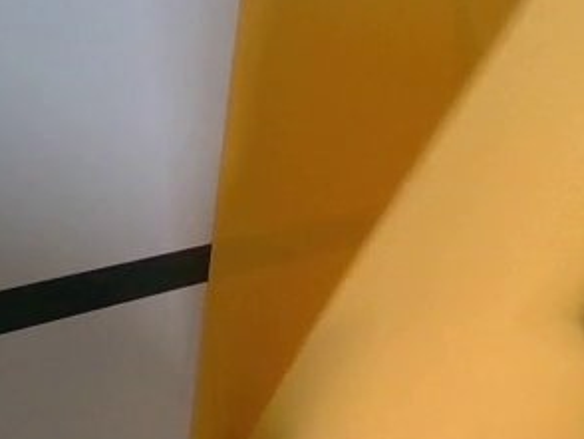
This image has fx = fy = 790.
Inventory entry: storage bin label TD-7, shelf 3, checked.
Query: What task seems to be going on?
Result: The view is too close and blurry to tell what task is going on.
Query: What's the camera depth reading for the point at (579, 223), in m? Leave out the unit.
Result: 0.13
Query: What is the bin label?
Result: The bin label is TD-7.
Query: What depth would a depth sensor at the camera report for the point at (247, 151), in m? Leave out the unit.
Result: 0.09
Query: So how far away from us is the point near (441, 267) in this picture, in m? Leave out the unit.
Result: 0.11
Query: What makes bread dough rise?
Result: Yeast
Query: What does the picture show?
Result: A blurry close-up of an orange-yellow surface with a darker orange band, beside a pale grey area crossed by a dark stripe.
